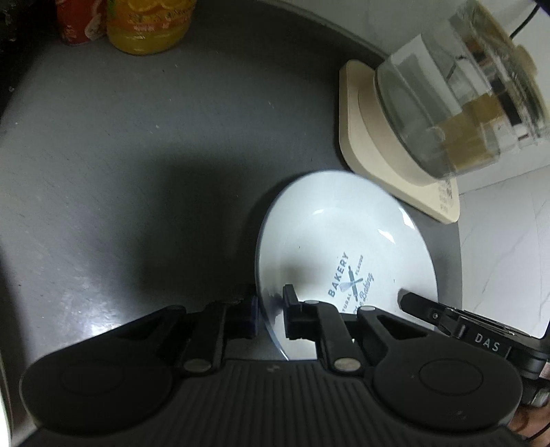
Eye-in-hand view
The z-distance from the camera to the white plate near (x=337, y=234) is 19.9 centimeters.
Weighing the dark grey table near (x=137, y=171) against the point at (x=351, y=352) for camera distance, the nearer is the point at (x=351, y=352).
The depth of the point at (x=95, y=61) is 14.6 centimeters.
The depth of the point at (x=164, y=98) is 17.0 centimeters.
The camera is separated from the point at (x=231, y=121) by 19.1 centimeters.
